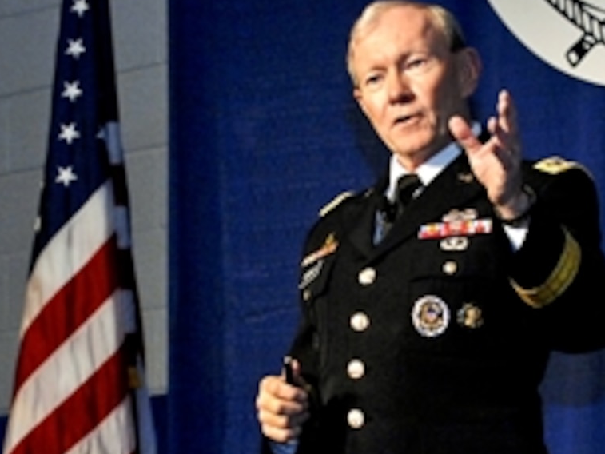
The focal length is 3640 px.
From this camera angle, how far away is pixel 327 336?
4.67m

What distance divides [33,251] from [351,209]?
200 centimetres

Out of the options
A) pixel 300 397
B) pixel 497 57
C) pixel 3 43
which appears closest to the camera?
pixel 300 397

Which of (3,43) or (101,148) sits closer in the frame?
(101,148)

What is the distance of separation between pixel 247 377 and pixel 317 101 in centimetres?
52

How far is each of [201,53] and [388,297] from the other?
2.41 m

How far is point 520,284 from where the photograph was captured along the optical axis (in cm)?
419

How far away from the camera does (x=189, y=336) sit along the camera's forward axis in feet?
22.1

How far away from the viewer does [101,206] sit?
683 centimetres

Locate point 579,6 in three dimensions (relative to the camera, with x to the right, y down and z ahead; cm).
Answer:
(45, -36, 594)

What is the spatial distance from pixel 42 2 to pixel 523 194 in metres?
4.08

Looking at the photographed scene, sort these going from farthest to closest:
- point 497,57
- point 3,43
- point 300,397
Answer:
point 3,43 → point 497,57 → point 300,397

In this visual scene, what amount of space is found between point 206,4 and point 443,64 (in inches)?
88.2

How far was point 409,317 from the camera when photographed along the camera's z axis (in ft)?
14.7

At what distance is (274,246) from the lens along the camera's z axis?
669 cm

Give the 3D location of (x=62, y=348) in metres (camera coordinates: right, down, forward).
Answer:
(-0.44, 0.22, 6.72)

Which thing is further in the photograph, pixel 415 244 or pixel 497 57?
pixel 497 57

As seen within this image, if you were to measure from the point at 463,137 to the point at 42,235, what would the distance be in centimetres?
288

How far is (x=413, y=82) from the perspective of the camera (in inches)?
185

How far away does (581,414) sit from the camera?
5832 mm

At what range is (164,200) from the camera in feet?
24.6

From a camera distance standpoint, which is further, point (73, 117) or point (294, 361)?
point (73, 117)

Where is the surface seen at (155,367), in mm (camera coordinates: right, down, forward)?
(-298, 284, 7374)
